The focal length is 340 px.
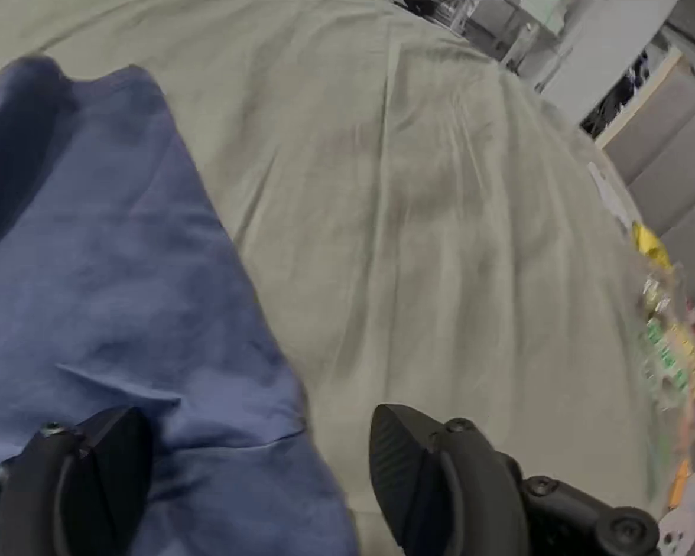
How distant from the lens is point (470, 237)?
183mm

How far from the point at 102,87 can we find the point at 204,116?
0.207 ft

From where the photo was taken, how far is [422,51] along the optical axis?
1.067 feet

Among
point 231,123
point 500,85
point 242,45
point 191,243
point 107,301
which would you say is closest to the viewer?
point 107,301

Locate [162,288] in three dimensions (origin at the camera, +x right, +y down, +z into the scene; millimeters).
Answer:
(-61, 4, 100)

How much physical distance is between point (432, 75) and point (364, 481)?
33.3cm

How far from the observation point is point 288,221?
13.6cm

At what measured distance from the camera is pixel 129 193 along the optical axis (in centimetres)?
10.9

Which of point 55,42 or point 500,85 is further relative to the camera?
point 500,85

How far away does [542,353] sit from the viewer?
0.553ft

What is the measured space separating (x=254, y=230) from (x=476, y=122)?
9.51 inches

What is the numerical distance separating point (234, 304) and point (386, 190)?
10.1 cm

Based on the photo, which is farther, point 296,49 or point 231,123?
point 296,49

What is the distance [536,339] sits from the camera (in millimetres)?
171

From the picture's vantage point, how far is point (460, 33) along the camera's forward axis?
2.725 metres

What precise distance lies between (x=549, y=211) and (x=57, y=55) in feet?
1.242

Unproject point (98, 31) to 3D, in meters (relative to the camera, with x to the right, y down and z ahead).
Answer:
(-0.162, -0.177, 0.145)

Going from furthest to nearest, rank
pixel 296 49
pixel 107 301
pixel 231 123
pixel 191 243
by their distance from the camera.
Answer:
pixel 296 49 > pixel 231 123 > pixel 191 243 > pixel 107 301

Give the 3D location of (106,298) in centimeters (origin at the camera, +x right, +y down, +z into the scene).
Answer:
(-7.8, 0.8, 9.0)

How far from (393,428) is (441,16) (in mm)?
3972

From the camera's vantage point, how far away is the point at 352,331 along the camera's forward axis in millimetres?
126

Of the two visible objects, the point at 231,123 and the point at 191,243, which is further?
the point at 231,123

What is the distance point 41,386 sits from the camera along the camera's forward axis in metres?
0.072
